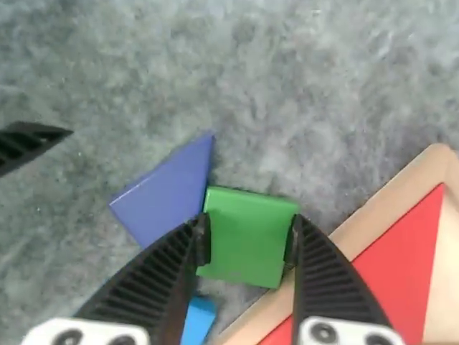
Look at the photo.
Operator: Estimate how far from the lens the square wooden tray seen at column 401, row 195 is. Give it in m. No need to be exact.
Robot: roughly 0.12m
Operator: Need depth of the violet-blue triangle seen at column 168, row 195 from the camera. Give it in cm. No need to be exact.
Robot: roughly 12cm
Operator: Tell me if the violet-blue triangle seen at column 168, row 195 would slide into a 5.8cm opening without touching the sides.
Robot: yes
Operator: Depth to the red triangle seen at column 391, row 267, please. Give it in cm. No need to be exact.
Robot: roughly 13cm
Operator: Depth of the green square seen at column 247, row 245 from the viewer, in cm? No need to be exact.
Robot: roughly 12cm
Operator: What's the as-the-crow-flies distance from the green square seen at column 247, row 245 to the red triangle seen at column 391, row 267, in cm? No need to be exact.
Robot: roughly 6cm
